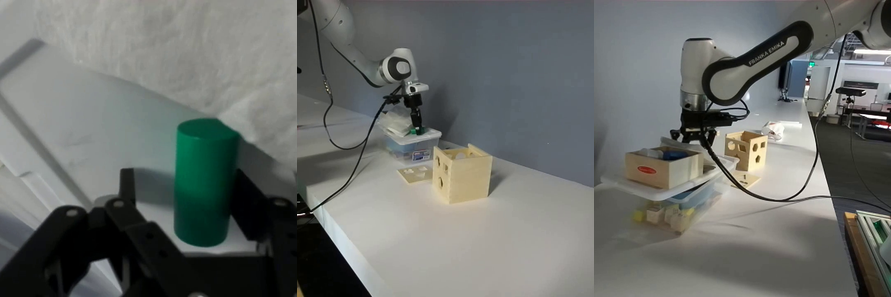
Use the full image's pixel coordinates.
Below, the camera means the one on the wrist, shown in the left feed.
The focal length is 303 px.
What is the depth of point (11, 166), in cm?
16.6
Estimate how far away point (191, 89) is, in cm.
10.4
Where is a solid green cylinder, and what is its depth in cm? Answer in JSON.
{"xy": [207, 181], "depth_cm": 13.7}
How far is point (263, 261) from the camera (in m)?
0.093
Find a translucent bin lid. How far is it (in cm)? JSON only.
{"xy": [59, 124], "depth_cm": 15.4}
